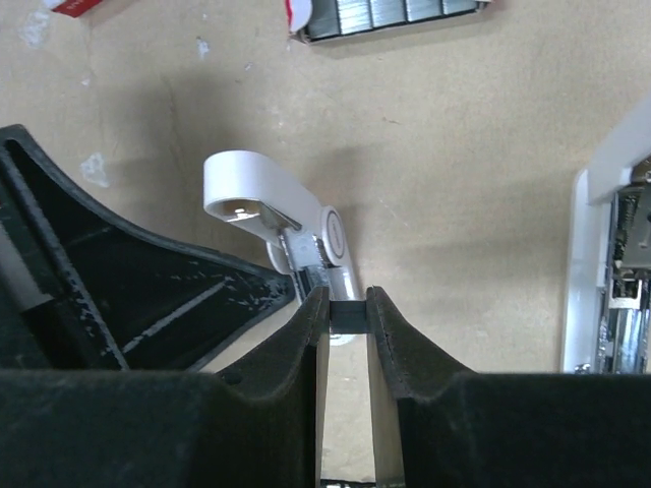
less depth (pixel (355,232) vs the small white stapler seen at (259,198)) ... The small white stapler seen at (259,198).
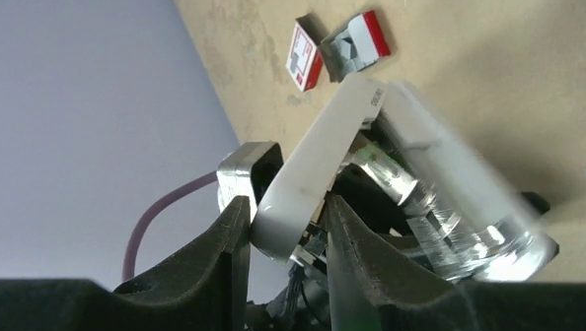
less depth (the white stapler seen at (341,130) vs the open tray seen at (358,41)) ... The white stapler.
